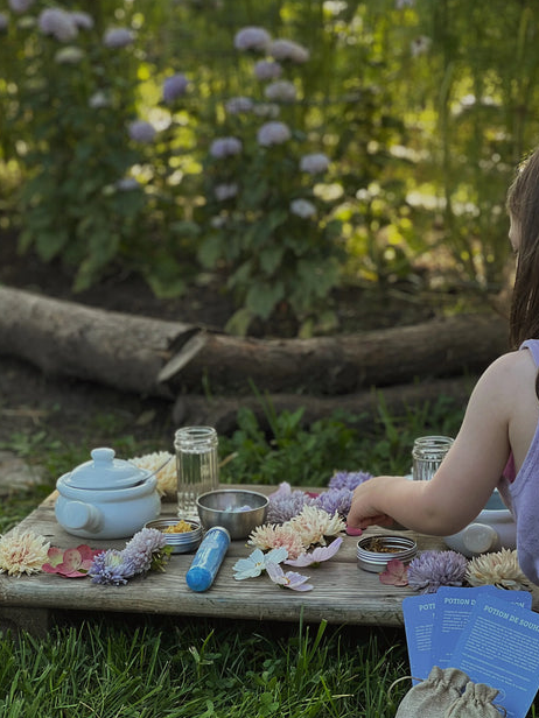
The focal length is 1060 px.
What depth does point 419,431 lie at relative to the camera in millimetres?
3413

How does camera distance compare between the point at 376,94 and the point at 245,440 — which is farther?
the point at 376,94

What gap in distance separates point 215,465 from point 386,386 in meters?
1.45

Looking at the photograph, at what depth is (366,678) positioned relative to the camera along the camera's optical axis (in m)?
2.00

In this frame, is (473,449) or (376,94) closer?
(473,449)

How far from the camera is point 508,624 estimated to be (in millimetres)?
1894

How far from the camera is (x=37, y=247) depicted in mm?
5010

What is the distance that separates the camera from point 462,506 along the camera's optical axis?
192cm

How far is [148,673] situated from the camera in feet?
6.71

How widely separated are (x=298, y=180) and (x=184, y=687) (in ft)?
8.87

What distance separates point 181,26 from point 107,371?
1846 mm

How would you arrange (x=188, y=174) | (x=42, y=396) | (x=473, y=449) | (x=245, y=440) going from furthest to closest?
1. (x=188, y=174)
2. (x=42, y=396)
3. (x=245, y=440)
4. (x=473, y=449)

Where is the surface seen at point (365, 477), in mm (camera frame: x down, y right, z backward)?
(286, 232, -2565)

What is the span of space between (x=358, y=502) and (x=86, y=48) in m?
3.31

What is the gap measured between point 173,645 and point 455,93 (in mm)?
2763

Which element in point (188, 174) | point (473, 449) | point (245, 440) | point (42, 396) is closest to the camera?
point (473, 449)

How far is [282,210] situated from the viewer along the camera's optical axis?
4122mm

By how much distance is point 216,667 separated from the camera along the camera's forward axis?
2.10m

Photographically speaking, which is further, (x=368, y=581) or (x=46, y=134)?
(x=46, y=134)

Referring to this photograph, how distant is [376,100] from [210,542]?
9.36ft

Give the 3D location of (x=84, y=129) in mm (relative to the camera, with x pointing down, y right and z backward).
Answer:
(-1031, -832, -4789)

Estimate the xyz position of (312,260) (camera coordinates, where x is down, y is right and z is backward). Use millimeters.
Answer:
(-386, 167, -4178)

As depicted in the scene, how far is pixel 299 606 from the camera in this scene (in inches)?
79.2
